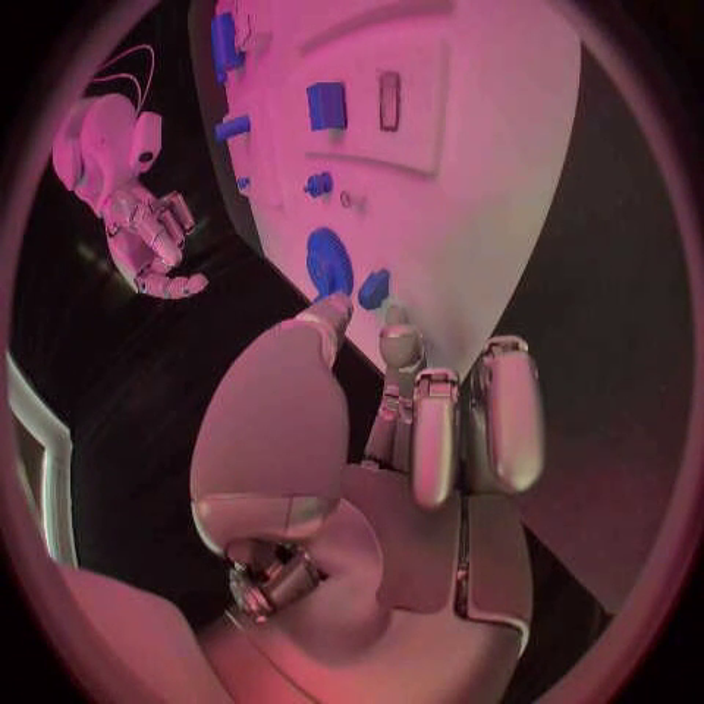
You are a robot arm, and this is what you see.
Q: How far off is the surface at (x=320, y=241) from whoever took this picture? [cm] Format: JSON
A: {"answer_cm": 17.7}
Q: Checking: how far is the surface at (x=475, y=172) from my camera right now? [cm] Format: JSON
A: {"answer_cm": 6.5}
Q: What's the camera's distance to the surface at (x=514, y=270)? [cm] Format: JSON
A: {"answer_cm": 7.5}
Q: dist the surface at (x=467, y=289) to the surface at (x=475, y=172)? [cm] Format: JSON
A: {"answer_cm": 5.2}
Q: What's the camera's distance to the surface at (x=445, y=204)? [cm] Format: JSON
A: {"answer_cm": 8.6}
Q: Is the camera closer to the surface at (x=282, y=179) than to the surface at (x=467, y=289)? Format: JSON
A: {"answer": false}
Q: what is distance of the surface at (x=351, y=275) to the camera
[cm] Format: JSON
A: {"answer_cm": 18.6}
